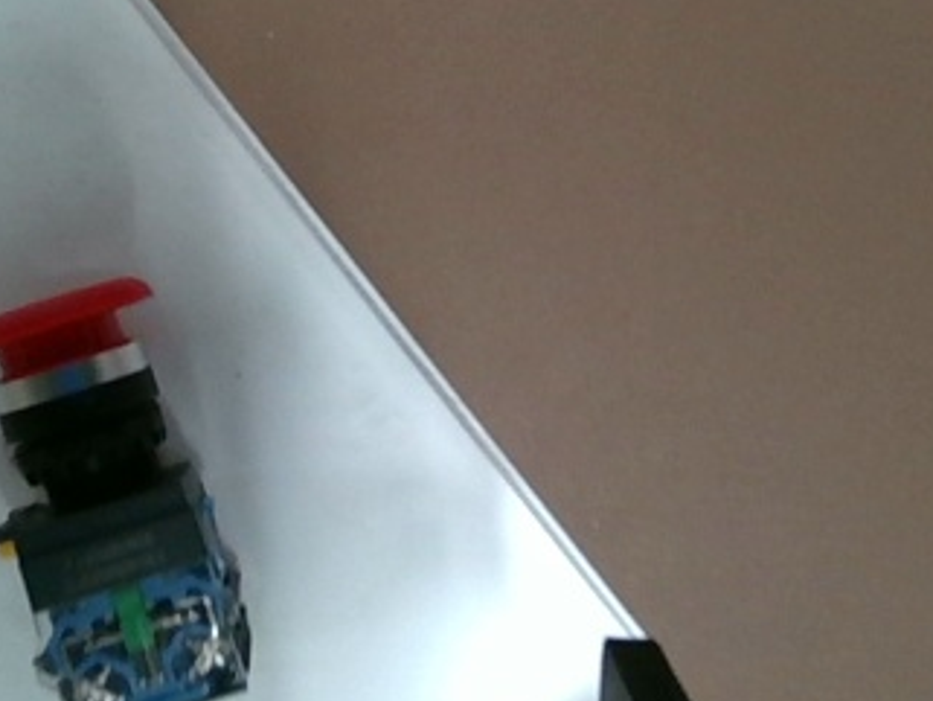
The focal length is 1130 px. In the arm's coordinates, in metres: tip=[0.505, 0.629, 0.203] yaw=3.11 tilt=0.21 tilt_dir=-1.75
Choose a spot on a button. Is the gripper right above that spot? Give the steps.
Button: pixel (103, 513)
Spot straight below the gripper: (296, 578)
Offset right in the picture ≈ -0.035 m
Offset up in the picture ≈ 0.018 m
Picture right, in the arm's axes = (cos(yaw), sin(yaw)) = (cos(3.11), sin(3.11)) = (-1.000, 0.032)
Picture up, in the arm's axes = (-sin(yaw), cos(yaw)) = (-0.032, -1.000)
Move = offset right · picture right + offset up · picture up = -0.035 · (-1.000, 0.032) + 0.018 · (-0.032, -1.000) = (0.034, -0.019) m
New position = tip + move = (0.505, 0.629) + (0.034, -0.019) = (0.539, 0.610) m
Distance to move = √(0.034² + (-0.019)²) = 0.039 m
Lined up (within 0.02 m)? 0.039 ≥ 0.02, so no
